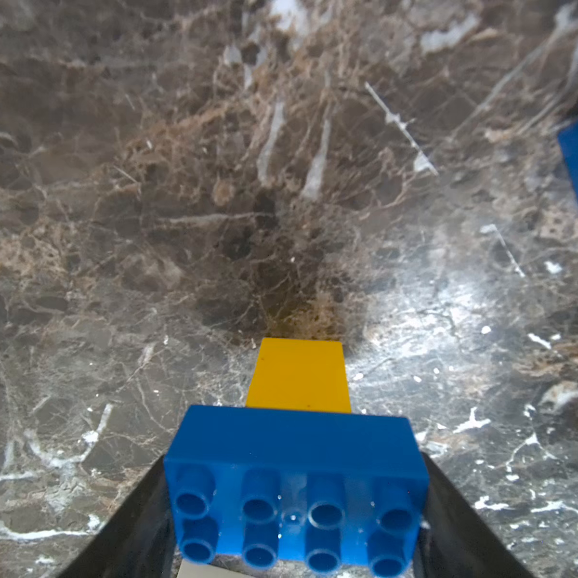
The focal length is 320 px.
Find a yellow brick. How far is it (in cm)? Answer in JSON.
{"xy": [298, 375], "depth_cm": 10.9}
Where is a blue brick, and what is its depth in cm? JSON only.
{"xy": [296, 451], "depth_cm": 8.0}
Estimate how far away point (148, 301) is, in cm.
12.9
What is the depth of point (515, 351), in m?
0.125
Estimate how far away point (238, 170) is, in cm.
11.0
